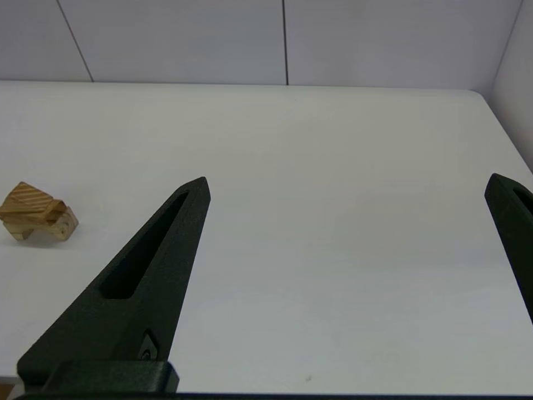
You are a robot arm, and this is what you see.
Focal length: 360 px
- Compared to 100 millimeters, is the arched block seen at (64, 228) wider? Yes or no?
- No
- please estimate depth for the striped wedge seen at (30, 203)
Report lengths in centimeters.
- 41.2 centimeters
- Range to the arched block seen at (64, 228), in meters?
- 0.427 meters
